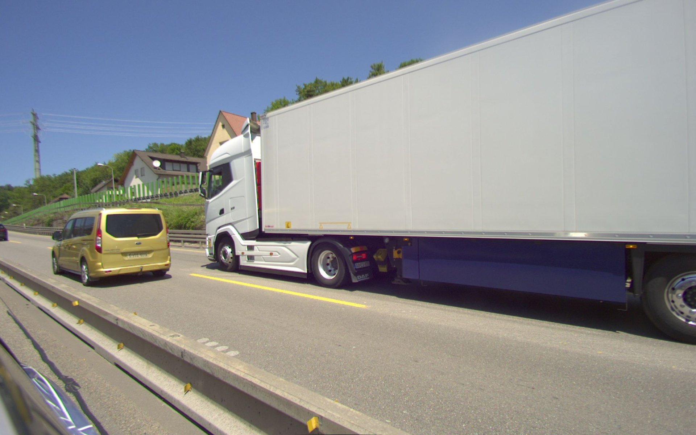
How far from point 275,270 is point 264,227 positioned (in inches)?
43.5

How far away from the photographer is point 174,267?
7.70m

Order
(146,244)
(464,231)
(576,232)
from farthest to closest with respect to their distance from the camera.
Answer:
(146,244) → (464,231) → (576,232)

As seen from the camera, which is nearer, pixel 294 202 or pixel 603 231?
pixel 603 231

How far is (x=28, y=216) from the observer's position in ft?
179

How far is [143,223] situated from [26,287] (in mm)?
2610

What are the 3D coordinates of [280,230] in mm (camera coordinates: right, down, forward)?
(-1489, 325, 8586)

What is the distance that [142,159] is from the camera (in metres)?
56.6

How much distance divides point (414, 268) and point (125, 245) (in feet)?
18.3

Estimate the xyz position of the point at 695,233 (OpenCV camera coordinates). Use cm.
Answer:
(379, 18, 389)

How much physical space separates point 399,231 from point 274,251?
3566mm

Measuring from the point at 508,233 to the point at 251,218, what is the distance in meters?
6.26

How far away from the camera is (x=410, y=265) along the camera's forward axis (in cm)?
653

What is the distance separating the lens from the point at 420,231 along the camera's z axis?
604cm

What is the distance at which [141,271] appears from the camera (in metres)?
7.22

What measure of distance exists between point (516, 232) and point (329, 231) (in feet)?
11.7

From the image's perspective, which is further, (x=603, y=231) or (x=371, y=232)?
(x=371, y=232)

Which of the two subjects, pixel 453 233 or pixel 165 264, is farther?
pixel 165 264

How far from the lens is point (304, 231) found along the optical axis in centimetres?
794

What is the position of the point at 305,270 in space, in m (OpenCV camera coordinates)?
(-0.82, 1.16, 7.95)

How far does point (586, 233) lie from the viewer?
14.9ft

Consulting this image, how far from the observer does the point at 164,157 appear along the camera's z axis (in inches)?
2394

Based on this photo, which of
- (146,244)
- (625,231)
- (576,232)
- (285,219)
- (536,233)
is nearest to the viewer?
(625,231)
